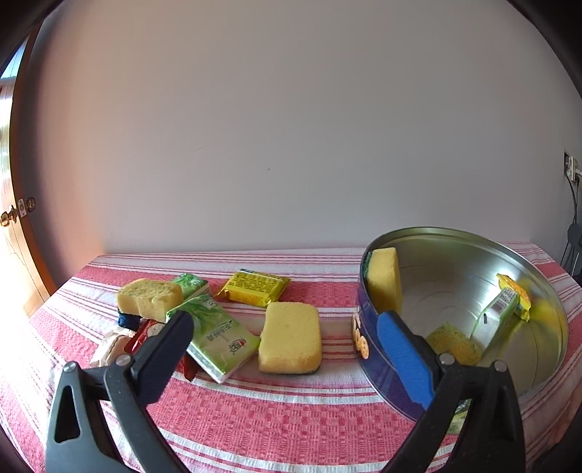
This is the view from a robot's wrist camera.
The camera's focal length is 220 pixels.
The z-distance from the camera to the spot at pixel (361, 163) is 32.0 centimetres.
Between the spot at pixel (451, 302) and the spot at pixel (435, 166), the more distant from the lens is the spot at pixel (435, 166).
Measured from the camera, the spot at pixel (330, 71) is 25.5 centimetres away.
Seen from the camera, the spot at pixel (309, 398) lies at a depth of 14.8 centimetres.
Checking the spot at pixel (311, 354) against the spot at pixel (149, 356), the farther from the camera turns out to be the spot at pixel (311, 354).
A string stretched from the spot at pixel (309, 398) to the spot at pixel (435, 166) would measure 38.9 centimetres.
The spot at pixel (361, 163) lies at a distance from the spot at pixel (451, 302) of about 24.3 centimetres.
